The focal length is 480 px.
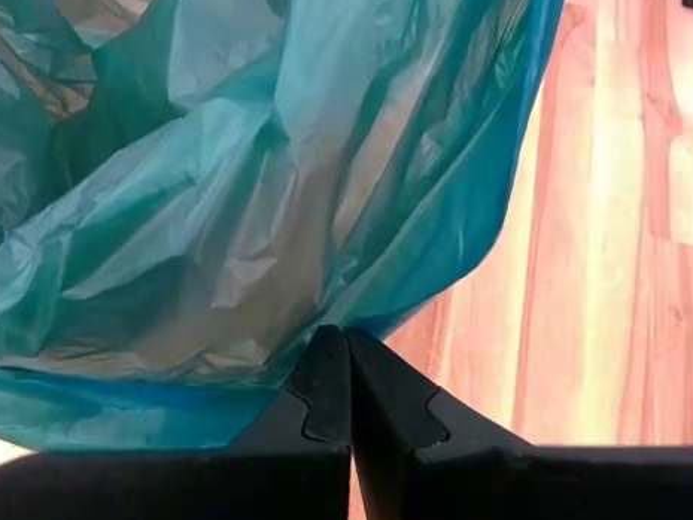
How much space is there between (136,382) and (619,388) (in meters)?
0.32

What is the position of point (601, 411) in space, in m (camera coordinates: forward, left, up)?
(0.319, -0.161, -0.097)

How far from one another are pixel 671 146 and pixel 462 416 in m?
0.44

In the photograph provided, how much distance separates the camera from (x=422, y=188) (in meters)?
0.11

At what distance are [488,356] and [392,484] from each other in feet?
0.88

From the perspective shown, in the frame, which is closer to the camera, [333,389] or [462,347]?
[333,389]

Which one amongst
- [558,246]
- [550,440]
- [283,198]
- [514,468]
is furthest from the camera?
[558,246]

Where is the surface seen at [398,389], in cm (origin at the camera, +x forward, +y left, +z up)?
(7.4, -0.8, -2.0)

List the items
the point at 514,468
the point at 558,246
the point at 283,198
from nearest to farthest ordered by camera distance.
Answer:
the point at 514,468, the point at 283,198, the point at 558,246

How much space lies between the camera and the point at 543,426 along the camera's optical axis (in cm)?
31.0

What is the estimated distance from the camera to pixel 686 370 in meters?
0.34

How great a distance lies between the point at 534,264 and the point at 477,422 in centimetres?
31.2

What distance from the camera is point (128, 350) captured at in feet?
0.34

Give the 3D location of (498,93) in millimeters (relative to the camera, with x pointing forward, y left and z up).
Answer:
(105, -32, 35)

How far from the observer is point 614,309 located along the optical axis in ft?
1.15

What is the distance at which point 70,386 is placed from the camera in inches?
4.12

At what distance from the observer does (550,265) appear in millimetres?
356

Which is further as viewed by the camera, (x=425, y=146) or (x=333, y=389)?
(x=425, y=146)

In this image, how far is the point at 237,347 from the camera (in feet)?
0.35

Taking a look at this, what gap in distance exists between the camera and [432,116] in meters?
0.11

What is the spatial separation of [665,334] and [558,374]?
0.09 m

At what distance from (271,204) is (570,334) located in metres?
0.29

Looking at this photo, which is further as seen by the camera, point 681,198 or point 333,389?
point 681,198
